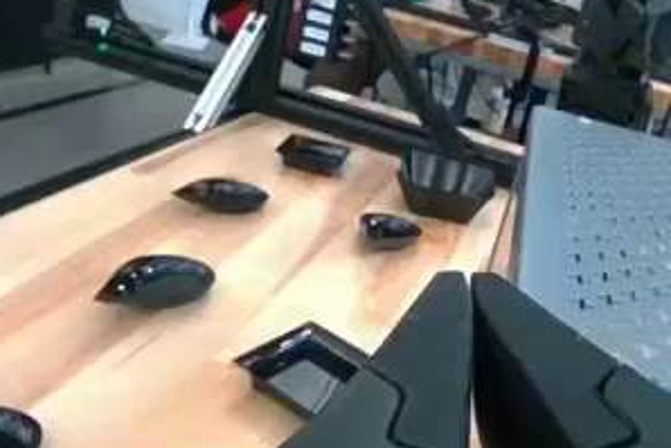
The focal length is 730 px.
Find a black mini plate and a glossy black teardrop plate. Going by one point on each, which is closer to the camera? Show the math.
Black mini plate: pixel (300, 368), depth ≈ 38.7 cm
Glossy black teardrop plate: pixel (226, 194), depth ≈ 56.0 cm
Comparison: 38.7 < 56.0
Answer: black mini plate
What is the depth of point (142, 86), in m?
3.801
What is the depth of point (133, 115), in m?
3.373
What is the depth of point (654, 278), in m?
0.228
